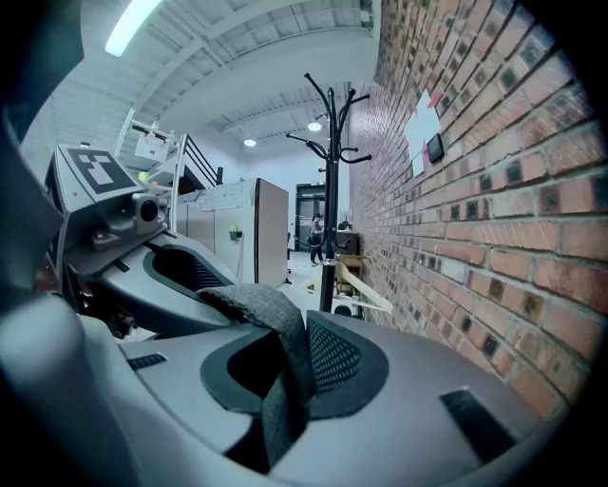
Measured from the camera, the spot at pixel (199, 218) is 7 ft away.
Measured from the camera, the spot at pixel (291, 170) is 17 ft away.
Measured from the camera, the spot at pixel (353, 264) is 6 ft away.
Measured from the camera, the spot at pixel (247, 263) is 6 ft away.
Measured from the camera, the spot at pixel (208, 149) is 12 ft away.
